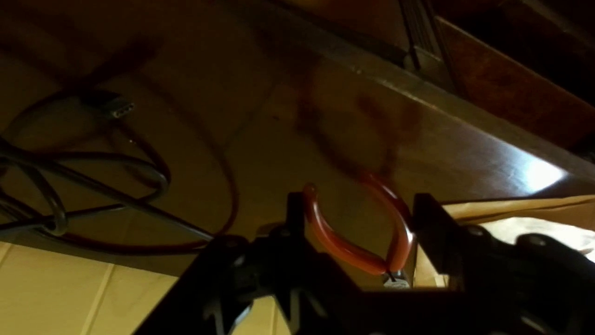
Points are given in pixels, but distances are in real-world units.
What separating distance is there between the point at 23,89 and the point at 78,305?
0.683 ft

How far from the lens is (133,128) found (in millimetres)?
173

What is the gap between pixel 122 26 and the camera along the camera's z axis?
0.132 m

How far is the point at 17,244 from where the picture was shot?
0.890 ft

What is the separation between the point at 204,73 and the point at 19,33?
7.4 centimetres

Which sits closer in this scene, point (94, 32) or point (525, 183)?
point (94, 32)

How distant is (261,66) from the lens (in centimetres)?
14.0

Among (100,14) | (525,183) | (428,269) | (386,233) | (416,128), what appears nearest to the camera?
(100,14)

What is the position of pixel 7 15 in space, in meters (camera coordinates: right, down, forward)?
(-0.113, -0.060, 0.133)

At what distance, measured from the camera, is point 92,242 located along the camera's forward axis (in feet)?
0.874

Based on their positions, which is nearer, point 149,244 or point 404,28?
point 404,28

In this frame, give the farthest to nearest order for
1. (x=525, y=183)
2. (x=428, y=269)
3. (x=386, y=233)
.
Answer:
(x=428, y=269)
(x=386, y=233)
(x=525, y=183)

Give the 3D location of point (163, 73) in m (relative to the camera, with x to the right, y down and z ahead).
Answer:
(-0.059, -0.041, 0.147)

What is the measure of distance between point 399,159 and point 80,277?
288mm

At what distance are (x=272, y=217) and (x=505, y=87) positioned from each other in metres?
0.221

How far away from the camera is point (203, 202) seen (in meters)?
0.223

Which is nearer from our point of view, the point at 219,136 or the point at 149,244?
the point at 219,136

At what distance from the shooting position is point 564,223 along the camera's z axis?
198 mm

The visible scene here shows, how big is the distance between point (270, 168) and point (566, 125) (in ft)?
0.950

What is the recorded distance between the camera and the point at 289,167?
19.1 centimetres

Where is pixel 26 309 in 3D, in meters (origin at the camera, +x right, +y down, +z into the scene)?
(-0.219, 0.113, 0.274)

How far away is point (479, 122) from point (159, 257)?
25.3 cm

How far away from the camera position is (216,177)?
0.202 m
